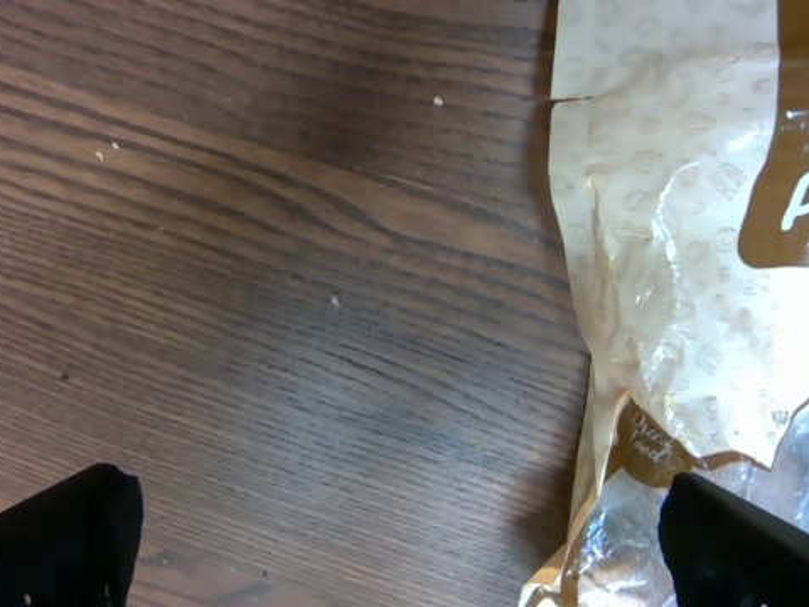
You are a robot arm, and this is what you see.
From fingertips to the bag seen at x=742, y=118, what's the distance? Round it.
Answer:
0.10m
